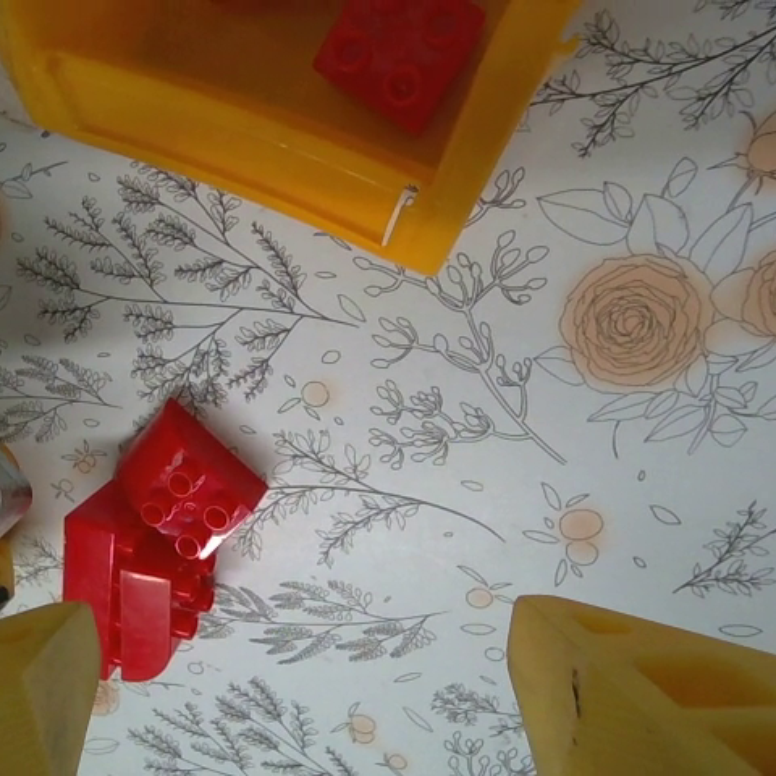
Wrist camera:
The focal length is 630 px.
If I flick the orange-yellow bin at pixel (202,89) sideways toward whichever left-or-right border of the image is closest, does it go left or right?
left
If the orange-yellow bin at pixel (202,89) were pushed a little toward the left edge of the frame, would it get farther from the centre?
yes
